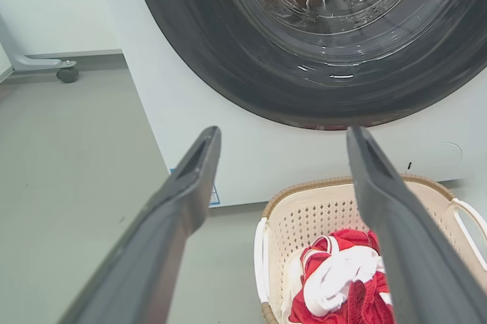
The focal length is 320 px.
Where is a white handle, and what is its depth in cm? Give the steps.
Position in the image: (259, 249)
Opposite edges: (260, 221), (261, 301)
Size in the image = √((261 - 260)² + (301 - 221)²) = 80 px
Actual size ≈ 10.4 cm
Depth = focal length × actual size / size in the image = 320 × 10.4 / 80 = 41.6 cm
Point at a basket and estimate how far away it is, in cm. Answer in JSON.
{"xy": [311, 210], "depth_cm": 52.8}
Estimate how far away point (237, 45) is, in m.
0.42
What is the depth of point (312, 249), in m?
0.52
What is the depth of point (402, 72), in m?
0.46
